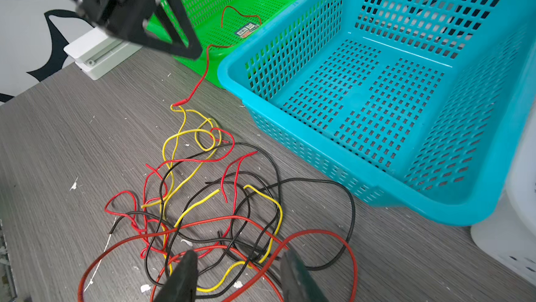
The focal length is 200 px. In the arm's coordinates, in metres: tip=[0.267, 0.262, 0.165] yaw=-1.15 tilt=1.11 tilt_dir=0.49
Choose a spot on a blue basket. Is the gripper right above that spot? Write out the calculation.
Blue basket: pixel (388, 77)
Spot straight below the gripper: (264, 285)
Error right in the image ≈ 0.217 m
Error up in the image ≈ 0.262 m
Image right, in the arm's axes = (cos(yaw), sin(yaw)) = (cos(-1.15), sin(-1.15)) = (0.408, -0.913)
Image up, in the arm's axes = (-sin(yaw), cos(yaw)) = (0.913, 0.408)
Move = error right × image right + error up × image up = 0.217 × (0.408, -0.913) + 0.262 × (0.913, 0.408) = (0.328, -0.091) m
Target = tip + move = (0.267, 0.262) + (0.328, -0.091) = (0.595, 0.171) m
Length of the move = √(0.328² + (-0.091)²) = 0.340 m
Lined up (within 0.02 m)? 0.340 ≥ 0.02, so no
